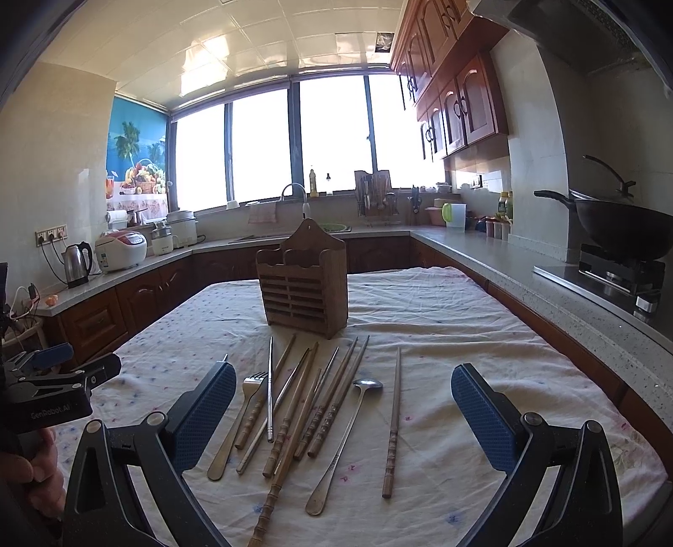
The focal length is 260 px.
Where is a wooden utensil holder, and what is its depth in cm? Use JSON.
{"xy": [302, 276], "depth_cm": 39.6}
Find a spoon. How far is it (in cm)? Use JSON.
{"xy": [316, 502], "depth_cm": 14.5}
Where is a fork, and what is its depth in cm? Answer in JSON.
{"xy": [253, 382], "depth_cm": 27.9}
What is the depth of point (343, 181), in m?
2.067
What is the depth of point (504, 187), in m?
1.178
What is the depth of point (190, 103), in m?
1.789
